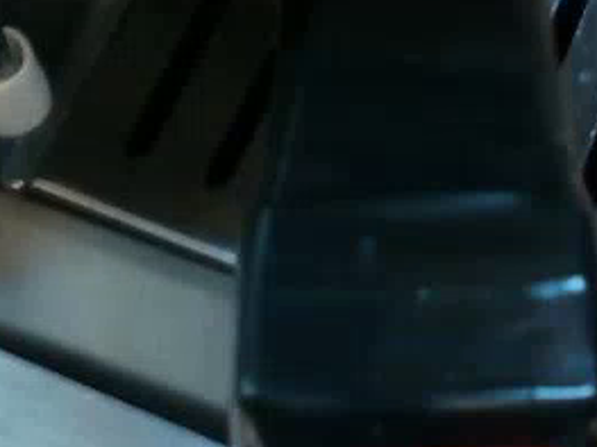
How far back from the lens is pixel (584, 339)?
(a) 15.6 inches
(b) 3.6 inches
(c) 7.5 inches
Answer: (b) 3.6 inches
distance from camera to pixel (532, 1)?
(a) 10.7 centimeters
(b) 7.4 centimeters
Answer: (a) 10.7 centimeters
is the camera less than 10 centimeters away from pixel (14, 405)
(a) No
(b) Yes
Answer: (a) No
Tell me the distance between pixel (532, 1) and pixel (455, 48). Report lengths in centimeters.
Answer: 0.8 centimeters
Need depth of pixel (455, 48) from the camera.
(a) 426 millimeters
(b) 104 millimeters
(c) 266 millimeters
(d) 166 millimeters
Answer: (b) 104 millimeters
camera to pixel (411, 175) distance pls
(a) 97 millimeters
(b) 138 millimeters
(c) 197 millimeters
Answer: (a) 97 millimeters
